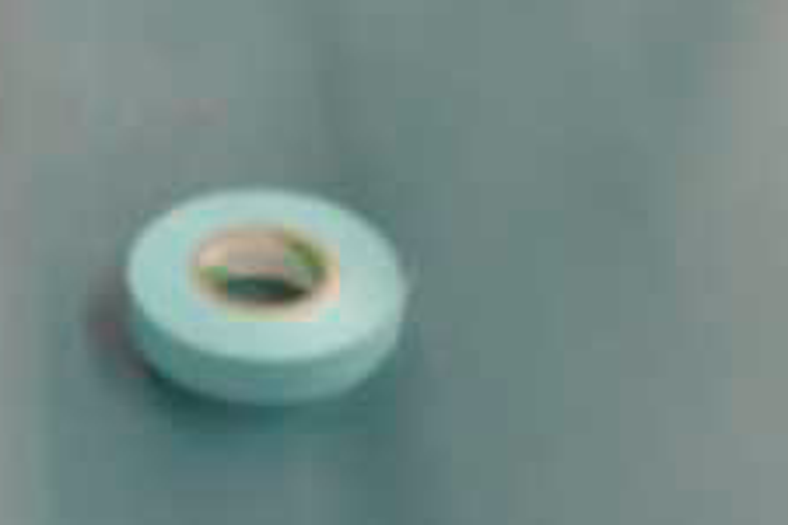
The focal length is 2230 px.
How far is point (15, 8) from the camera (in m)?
0.52
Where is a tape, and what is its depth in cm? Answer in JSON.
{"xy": [260, 292], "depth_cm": 44.4}
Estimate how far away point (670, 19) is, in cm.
52.1
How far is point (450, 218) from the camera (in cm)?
46.4
